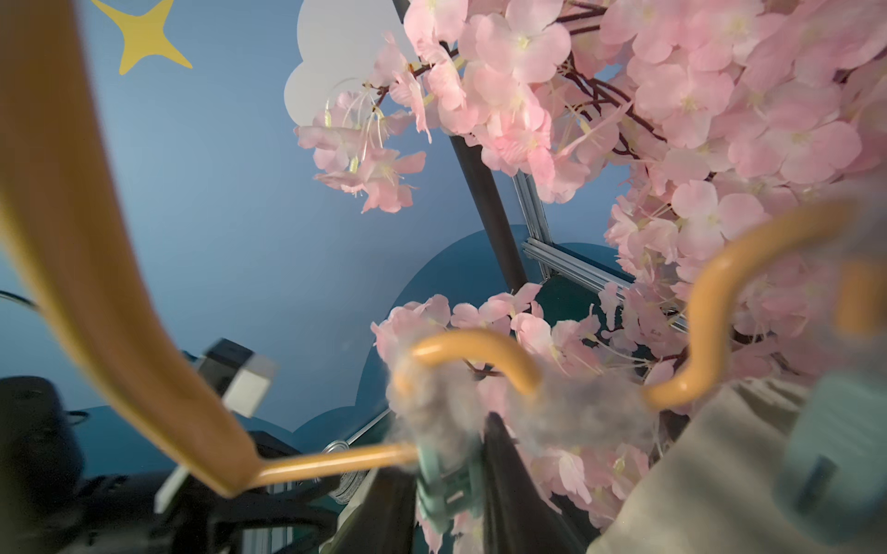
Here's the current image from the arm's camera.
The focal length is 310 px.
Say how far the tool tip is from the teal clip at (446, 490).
~1.9 cm
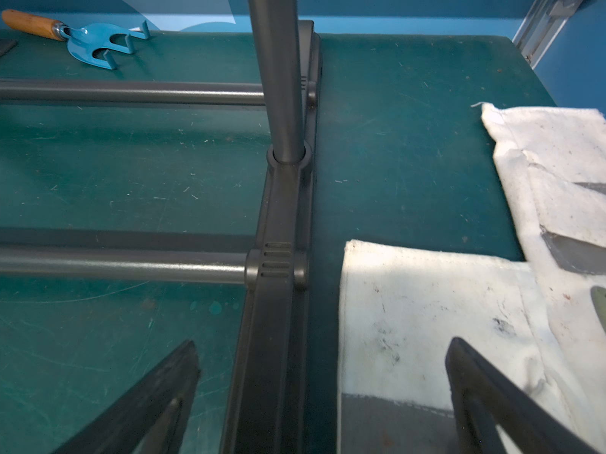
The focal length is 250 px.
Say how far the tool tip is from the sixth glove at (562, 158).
~27.4 cm
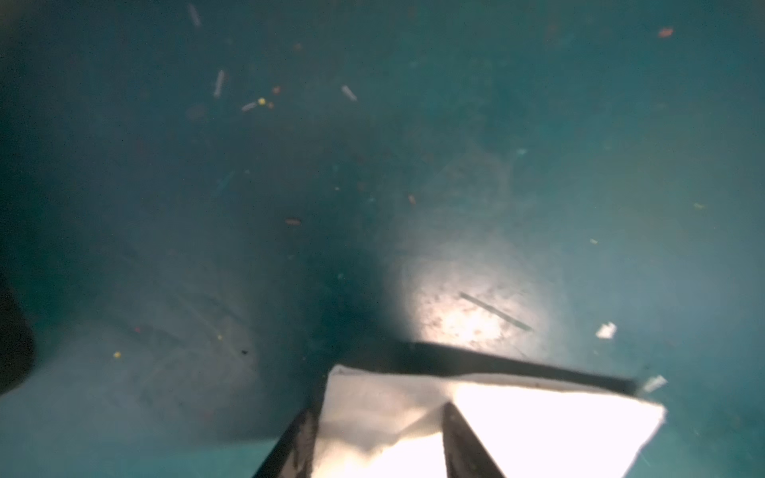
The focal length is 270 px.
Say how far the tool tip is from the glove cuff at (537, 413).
~5.7 cm
